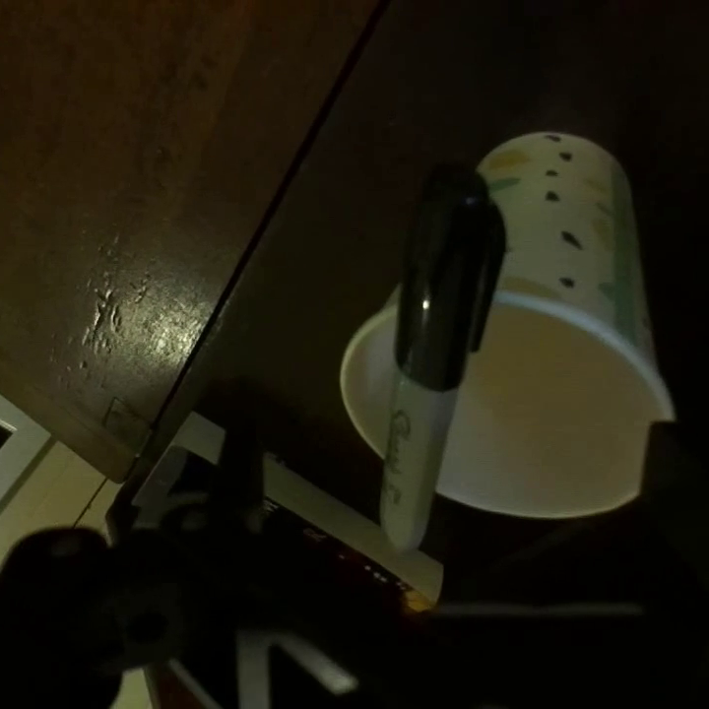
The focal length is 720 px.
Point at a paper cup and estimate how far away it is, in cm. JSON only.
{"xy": [561, 392], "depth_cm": 20.3}
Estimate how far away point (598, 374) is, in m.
0.185
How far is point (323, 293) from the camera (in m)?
0.344
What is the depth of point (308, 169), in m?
0.300
